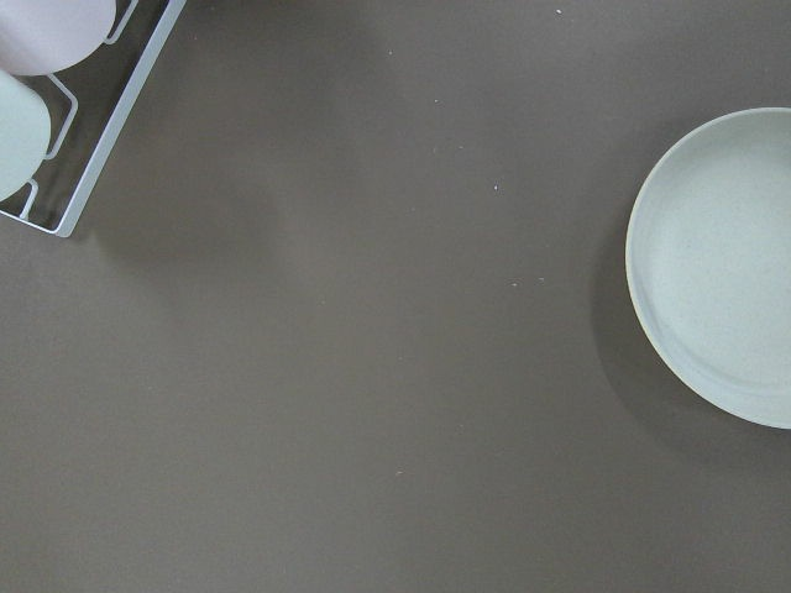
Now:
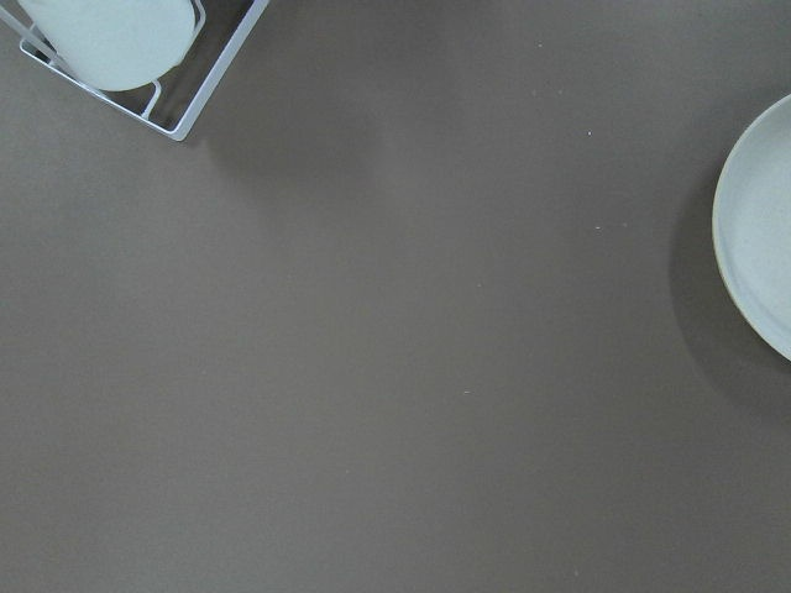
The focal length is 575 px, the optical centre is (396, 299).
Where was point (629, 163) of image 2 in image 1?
[540, 214]
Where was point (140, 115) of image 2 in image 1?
[18, 216]
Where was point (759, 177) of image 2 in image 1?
[670, 216]
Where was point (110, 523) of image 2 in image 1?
out of view
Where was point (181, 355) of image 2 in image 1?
[89, 467]
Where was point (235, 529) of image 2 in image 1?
out of view
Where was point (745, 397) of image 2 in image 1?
[680, 443]
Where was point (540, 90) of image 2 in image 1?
[442, 147]
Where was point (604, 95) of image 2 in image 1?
[508, 146]
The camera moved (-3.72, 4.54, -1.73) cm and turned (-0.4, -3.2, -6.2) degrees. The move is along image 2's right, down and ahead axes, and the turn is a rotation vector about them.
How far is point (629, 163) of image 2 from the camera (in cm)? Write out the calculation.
Match in image 1: (540, 214)
Lens distortion: small
With the camera's turn undone = (540, 214) rotated by (0.4, 3.2, 6.2) degrees = (584, 227)
Parallax in y = 227 − 163 = 64 px
Pixels from centre = 227 − 299 = -72 px
Depth = (focal length × move down − pixels from centre × move ahead) ÷ parallax = (575 × 4.54 − (-72) × (-1.73)) ÷ 64 = (2610.5 − 124.56) ÷ 64 = 2485.94 ÷ 64 = 38.8 cm
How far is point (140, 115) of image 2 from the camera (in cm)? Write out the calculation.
Match in image 1: (18, 216)
Lens distortion: small
With the camera's turn undone = (18, 216) rotated by (0.4, 3.2, 6.2) degrees = (73, 177)
Parallax in x = 73 − 140 = -67 px
Pixels from centre = 73 − 396 = -323 px
Depth = (focal length × move right − pixels from centre × move ahead) ÷ parallax = (575 × (-3.72) − (-323) × (-1.73)) ÷ (-67) = (-2139 − 558.79) ÷ (-67) = -2697.79 ÷ (-67) = 40.3 cm
